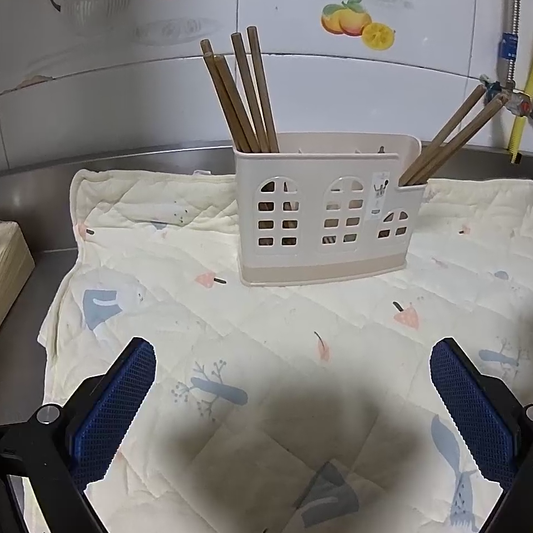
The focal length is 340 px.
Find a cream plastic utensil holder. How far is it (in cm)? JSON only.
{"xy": [324, 210], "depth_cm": 31.3}
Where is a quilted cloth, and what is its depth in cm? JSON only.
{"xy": [294, 460], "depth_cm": 19.8}
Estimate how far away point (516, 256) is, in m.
0.415
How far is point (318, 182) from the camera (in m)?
0.294
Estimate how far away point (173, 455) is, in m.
0.192
